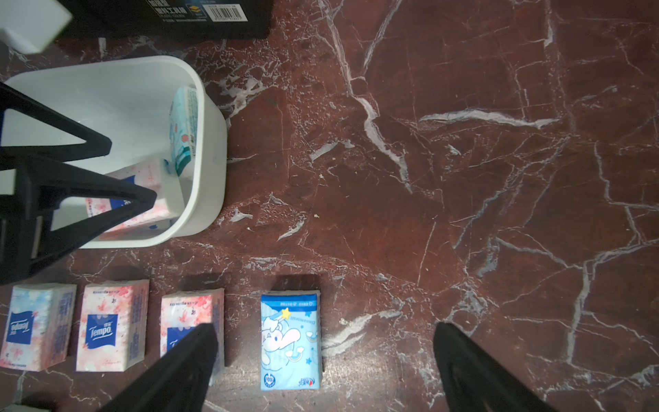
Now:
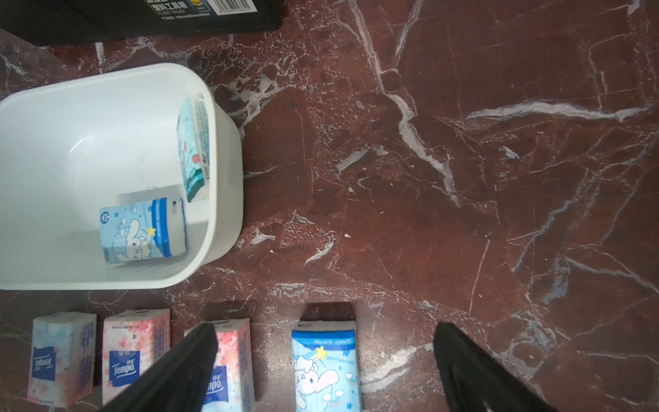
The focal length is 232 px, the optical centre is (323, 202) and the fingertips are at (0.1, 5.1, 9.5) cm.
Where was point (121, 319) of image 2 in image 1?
[101, 285]
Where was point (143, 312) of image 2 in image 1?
[123, 281]
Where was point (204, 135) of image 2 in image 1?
[193, 119]
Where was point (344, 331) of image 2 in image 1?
[307, 295]
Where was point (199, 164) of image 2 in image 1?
[187, 142]
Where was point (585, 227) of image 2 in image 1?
[511, 212]
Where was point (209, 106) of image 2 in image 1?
[200, 95]
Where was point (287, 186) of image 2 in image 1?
[266, 171]
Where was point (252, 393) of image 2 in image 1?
[222, 357]
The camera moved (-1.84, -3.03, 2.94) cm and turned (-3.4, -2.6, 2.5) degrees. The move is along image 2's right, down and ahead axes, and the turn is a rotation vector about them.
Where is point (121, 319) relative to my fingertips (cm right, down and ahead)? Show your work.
Same point in image 1: (101, 285)
Lens distortion: small
Corrected for the turn = (101, 285) rotated by (3.4, 2.6, -2.5) degrees = (128, 276)
Parallax in y = 276 - 319 = -43 px
Pixels from centre = 276 - 202 = 74 px
Depth = (focal length * move down - pixels from centre * move ahead) / parallax = (232 * (-3.03) - 74 * 2.94) / (-43) = (-702.96 - 217.56) / (-43) = -920.52 / (-43) = 21.4 cm
Right of the camera: about -18.7 cm
Down from the camera: about 10.1 cm
Offset = (right, down, depth) - fingertips = (-18.7, 10.1, 21.4) - (0.1, 5.1, 9.5) = (-18.8, 5.0, 11.9) cm
Is that point where the fingertips would close? no
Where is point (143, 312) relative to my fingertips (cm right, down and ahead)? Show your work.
Same point in image 1: (123, 281)
Lens distortion: small
Corrected for the turn = (123, 281) rotated by (3.4, 2.6, -2.5) degrees = (147, 271)
Parallax in y = 271 - 312 = -41 px
Pixels from centre = 271 - 202 = 69 px
Depth = (focal length * move down - pixels from centre * move ahead) / parallax = (232 * (-3.03) - 69 * 2.94) / (-41) = (-702.96 - 202.86) / (-41) = -905.82 / (-41) = 22.1 cm
Right of the camera: about -17.2 cm
Down from the camera: about 9.8 cm
Offset = (right, down, depth) - fingertips = (-17.2, 9.8, 22.1) - (0.1, 5.1, 9.5) = (-17.3, 4.7, 12.6) cm
Is that point where the fingertips would close? no
